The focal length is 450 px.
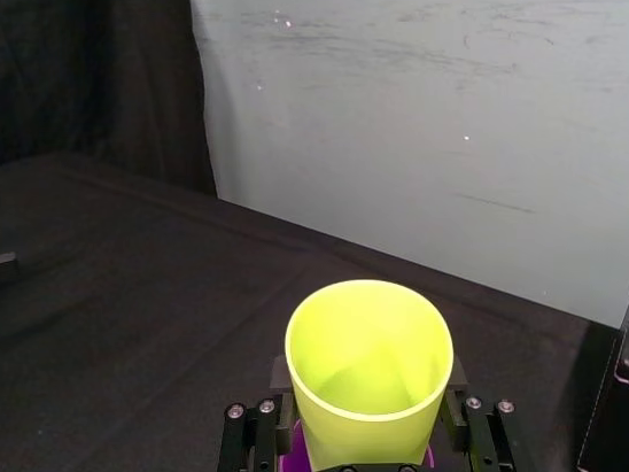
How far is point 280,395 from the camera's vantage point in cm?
16.1

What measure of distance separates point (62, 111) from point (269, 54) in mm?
356

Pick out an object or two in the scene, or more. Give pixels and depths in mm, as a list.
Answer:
- yellow-green cup (367, 368): 184 mm

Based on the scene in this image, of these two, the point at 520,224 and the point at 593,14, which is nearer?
the point at 593,14

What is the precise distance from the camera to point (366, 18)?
0.64m

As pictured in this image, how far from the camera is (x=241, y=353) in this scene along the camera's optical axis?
35.7cm

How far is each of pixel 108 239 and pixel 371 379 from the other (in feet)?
1.40

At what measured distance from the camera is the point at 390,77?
2.153 ft

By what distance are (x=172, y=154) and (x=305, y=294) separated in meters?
0.56

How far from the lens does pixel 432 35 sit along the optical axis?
59.0 cm

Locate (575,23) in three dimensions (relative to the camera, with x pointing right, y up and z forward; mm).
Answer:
(291, 237, 483)

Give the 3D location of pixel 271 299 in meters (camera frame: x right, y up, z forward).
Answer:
(-0.039, -0.057, 0.413)

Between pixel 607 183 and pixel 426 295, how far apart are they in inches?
12.31

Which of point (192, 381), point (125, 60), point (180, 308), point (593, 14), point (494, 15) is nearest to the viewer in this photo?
point (192, 381)

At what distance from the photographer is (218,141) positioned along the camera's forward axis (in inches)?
38.41

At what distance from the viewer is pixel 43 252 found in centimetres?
50.9

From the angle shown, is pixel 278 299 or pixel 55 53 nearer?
pixel 278 299

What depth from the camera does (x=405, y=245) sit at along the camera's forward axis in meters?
0.78
